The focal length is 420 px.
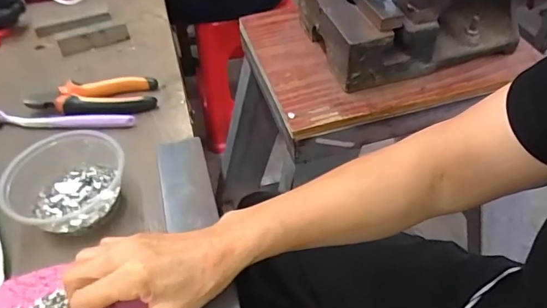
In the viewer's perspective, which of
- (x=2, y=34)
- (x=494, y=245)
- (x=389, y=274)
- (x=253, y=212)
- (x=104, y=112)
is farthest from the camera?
(x=494, y=245)

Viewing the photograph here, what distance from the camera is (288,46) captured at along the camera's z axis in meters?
0.666

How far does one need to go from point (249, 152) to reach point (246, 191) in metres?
0.150

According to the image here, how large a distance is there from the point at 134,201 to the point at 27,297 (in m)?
0.119

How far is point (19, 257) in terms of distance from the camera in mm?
387

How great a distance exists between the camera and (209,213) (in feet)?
1.350

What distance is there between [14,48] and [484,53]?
687 millimetres

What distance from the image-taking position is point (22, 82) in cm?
58.3

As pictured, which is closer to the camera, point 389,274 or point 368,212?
point 368,212

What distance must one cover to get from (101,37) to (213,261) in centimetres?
43.4

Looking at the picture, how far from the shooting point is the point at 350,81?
567mm

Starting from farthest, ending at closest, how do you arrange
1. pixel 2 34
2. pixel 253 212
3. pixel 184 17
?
pixel 184 17 > pixel 2 34 > pixel 253 212

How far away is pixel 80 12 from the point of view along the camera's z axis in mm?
682

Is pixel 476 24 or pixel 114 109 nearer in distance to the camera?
pixel 114 109

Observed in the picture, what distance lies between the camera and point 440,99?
0.572m

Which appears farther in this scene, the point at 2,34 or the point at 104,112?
the point at 2,34

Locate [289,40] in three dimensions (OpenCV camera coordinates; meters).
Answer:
(0.026, -0.182, 0.679)

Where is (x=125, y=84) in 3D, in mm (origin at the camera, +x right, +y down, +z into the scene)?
(-186, -88, 537)

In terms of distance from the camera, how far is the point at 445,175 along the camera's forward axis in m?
0.372

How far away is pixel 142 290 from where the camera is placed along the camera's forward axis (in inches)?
11.82

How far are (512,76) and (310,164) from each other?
0.315m

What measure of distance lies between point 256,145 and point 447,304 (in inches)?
20.43

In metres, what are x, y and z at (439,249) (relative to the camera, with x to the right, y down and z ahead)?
(0.214, 0.123, 0.536)
